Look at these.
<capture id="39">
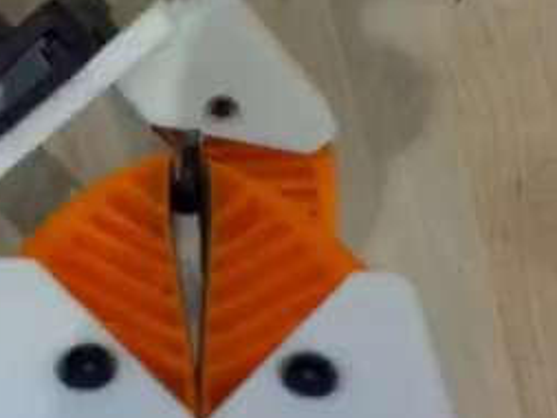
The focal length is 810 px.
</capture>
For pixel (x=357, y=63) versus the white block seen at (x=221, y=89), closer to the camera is the white block seen at (x=221, y=89).
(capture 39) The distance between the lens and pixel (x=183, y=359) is 5.8 inches.
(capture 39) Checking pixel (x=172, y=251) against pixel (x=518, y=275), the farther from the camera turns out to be pixel (x=518, y=275).
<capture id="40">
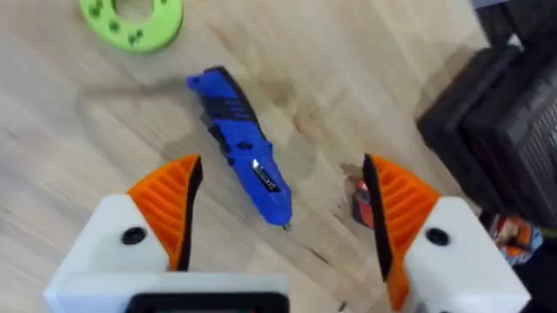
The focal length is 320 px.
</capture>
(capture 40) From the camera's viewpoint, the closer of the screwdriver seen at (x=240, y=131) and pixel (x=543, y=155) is the screwdriver seen at (x=240, y=131).
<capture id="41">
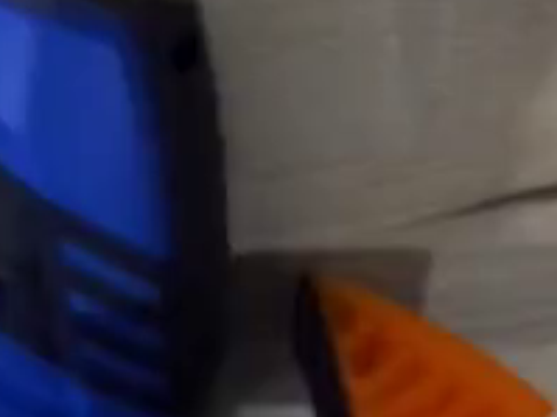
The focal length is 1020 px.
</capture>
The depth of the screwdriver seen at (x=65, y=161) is 5.8 inches.
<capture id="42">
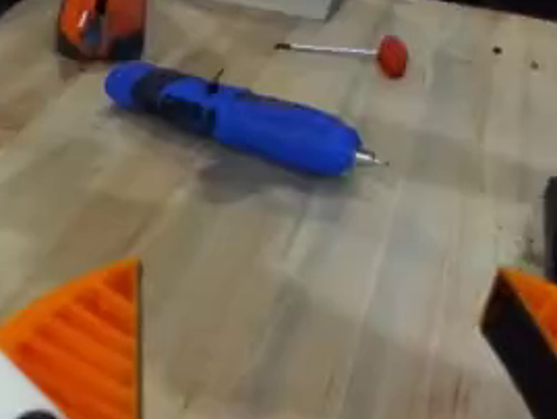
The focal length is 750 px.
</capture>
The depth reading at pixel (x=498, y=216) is 22.3 inches.
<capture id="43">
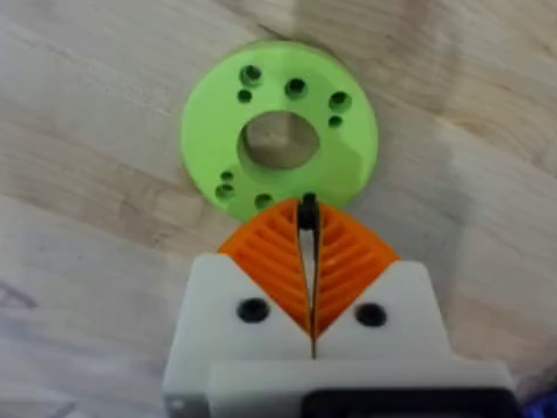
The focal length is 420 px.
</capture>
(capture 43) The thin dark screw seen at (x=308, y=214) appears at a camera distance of 7.2 inches.
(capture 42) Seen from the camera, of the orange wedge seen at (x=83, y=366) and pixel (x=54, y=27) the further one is pixel (x=54, y=27).
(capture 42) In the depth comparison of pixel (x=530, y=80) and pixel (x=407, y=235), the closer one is pixel (x=407, y=235).
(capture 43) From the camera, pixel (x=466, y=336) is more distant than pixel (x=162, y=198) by 2.0 inches.
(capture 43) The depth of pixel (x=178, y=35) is 7.3 inches.
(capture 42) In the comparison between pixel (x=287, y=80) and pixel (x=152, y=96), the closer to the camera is pixel (x=152, y=96).
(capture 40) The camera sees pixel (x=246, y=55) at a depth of 14.4 inches.
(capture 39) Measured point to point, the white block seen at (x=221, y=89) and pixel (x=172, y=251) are 2.4 inches apart.
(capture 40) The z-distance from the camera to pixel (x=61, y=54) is 12.0 inches.
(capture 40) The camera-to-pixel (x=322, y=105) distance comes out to 16.4 inches.
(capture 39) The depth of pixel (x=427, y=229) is 16.8 inches.
